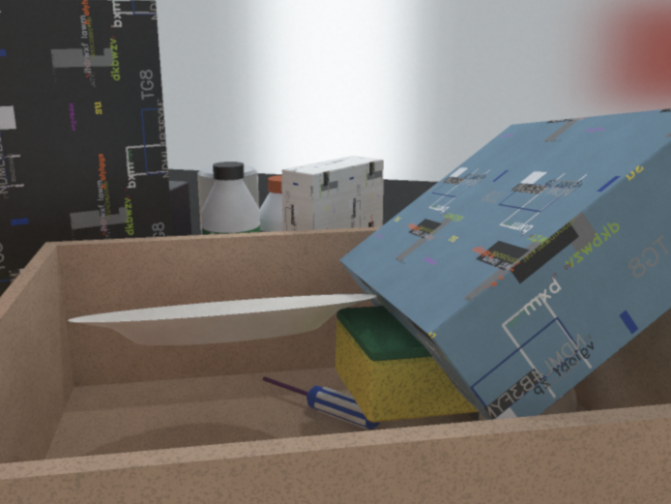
Q1. Does the camera see the plate at column 223, row 323 at a greater distance than the point at column 58, row 408?
A1. No

Q2. the depth at the point at column 617, row 275?
A2. 0.306 metres

Q3. Which one's further back, the point at column 113, row 18 or the box at column 548, row 252?
A3. The point at column 113, row 18

